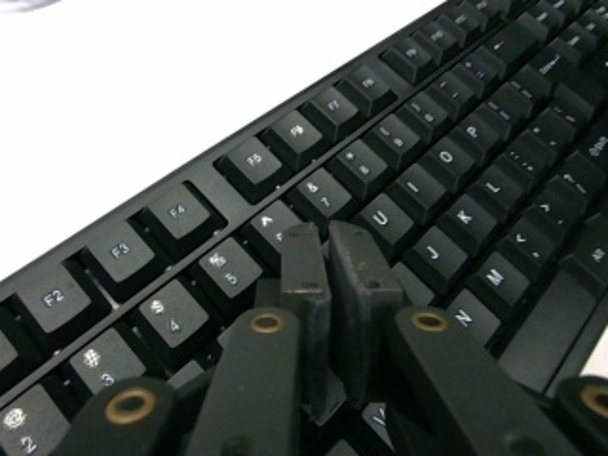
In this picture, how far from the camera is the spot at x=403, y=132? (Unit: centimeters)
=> 14.7 centimeters.
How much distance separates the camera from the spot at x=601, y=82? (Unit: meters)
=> 0.191 meters.
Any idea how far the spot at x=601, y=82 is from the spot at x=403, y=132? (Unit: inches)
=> 4.5 inches.
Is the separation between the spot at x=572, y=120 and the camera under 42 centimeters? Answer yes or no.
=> Yes.
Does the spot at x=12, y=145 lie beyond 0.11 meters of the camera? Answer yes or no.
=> Yes.
